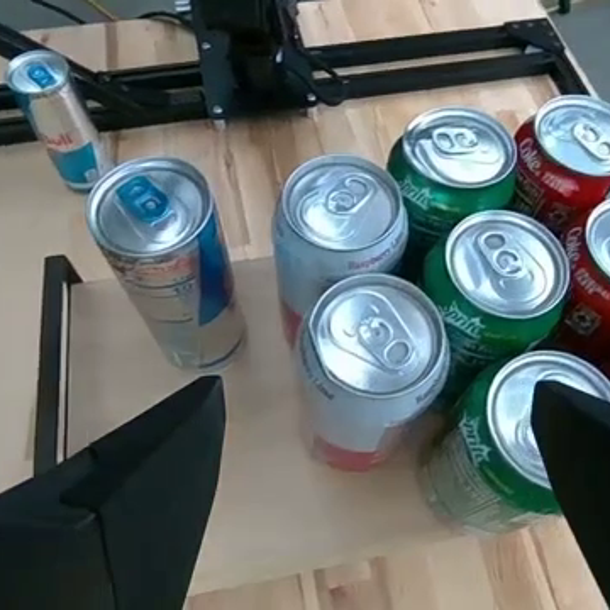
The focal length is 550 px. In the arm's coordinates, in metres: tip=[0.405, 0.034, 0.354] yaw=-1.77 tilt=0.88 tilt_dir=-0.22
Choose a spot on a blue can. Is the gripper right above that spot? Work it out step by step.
Blue can: pixel (165, 255)
Going straight down, the gripper lands at: (352, 534)
Gap right in the image ~ -0.083 m
Gap up in the image ~ 0.094 m
Image right, in the arm's axes = (cos(yaw), sin(yaw)) = (cos(-1.77), sin(-1.77)) = (-0.198, -0.980)
Image up, in the arm's axes = (-sin(yaw), cos(yaw)) = (0.980, -0.198)
Move = gap right * image right + gap up * image up = -0.083 * (-0.198, -0.980) + 0.094 * (0.980, -0.198) = (0.109, 0.063) m
Goal = tip + move = (0.405, 0.034) + (0.109, 0.063) = (0.514, 0.097) m
Distance to move = sqrt(0.109**2 + 0.063**2) = 0.126 m
Lined up (within 0.02 m)? 0.126 >= 0.02, so no
